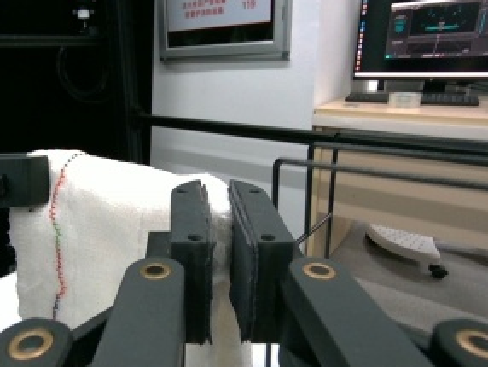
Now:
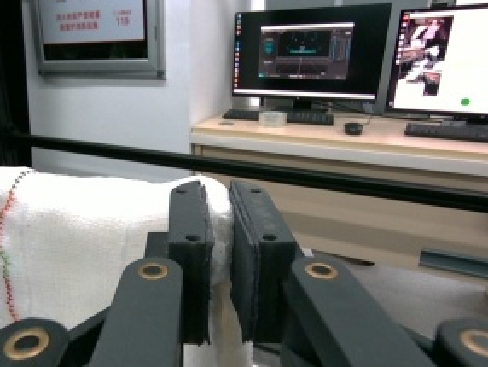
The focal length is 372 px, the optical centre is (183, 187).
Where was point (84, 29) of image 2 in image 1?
[209, 15]
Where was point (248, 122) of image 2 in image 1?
[374, 104]
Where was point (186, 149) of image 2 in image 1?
[307, 131]
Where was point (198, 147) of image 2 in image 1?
[320, 128]
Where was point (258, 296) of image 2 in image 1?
on the gripper
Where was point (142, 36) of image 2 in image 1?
[268, 18]
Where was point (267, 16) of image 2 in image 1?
out of view
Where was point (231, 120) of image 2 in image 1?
[355, 102]
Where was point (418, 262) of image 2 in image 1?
out of view
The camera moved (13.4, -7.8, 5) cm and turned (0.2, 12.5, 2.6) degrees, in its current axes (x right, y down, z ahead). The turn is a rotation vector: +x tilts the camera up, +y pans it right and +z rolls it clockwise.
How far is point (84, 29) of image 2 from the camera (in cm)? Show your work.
In image 1: (209, 15)
Lens distortion: small
Without the rotation = (209, 15) rotated by (-0.2, -12.5, -2.6) degrees = (120, 16)
Disparity in x = 120 - 84 = 36 px
Pixels from centre = 120 - 183 = -63 px
Depth = (focal length * move right - pixels from centre * move ahead) / disparity = (372 * 13.4 - (-63) * 5) / 36 = (4984.8 - (-315)) / 36 = 5299.8 / 36 = 147.2 cm
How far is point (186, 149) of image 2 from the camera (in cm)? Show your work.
In image 1: (307, 131)
Lens distortion: small
Without the rotation = (307, 131) rotated by (-0.2, -12.5, -2.6) degrees = (219, 131)
Disparity in x = 219 - 186 = 33 px
Pixels from centre = 219 - 183 = 36 px
Depth = (focal length * move right - pixels from centre * move ahead) / disparity = (372 * 13.4 - 36 * 5) / 33 = (4984.8 - 180) / 33 = 4804.8 / 33 = 145.6 cm
